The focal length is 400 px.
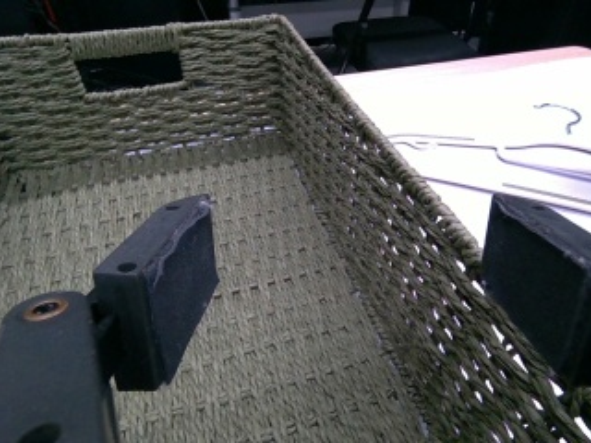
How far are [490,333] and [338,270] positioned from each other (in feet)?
0.48

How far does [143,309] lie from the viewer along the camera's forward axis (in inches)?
2.95

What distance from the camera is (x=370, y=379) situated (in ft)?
0.75

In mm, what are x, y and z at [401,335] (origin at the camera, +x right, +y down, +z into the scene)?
(60, 64, 221)

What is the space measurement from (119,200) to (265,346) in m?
0.19

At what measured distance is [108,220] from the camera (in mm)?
327

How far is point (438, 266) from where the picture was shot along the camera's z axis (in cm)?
17.3

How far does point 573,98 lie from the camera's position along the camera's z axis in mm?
500

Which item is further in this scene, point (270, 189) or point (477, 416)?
point (270, 189)

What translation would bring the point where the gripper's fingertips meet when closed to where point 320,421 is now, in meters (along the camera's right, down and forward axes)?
(0.001, 0.111, 0.106)

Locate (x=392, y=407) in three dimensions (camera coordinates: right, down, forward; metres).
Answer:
(0.054, 0.102, 0.216)

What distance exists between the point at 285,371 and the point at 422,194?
0.13 meters

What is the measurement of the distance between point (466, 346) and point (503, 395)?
2.3 cm

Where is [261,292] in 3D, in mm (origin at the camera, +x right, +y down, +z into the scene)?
(-22, 48, 273)

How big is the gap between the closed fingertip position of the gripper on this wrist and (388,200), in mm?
105

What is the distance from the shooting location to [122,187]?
35.6cm

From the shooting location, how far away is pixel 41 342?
2.49 inches

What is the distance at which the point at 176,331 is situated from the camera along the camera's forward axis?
86 millimetres

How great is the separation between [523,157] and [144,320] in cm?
42.8

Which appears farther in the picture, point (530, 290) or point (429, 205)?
point (429, 205)

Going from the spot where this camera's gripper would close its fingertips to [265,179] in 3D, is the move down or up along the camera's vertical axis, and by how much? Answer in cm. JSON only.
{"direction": "up", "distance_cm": 3.3}

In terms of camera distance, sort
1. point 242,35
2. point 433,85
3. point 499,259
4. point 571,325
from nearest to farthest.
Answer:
point 571,325
point 499,259
point 242,35
point 433,85

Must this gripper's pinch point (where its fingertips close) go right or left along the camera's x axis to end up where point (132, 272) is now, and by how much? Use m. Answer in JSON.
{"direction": "left", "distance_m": 0.042}

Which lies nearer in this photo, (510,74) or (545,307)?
(545,307)

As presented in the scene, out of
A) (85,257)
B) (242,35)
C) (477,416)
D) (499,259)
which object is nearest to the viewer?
(499,259)

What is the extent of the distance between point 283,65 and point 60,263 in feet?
0.77

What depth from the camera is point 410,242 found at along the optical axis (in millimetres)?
193
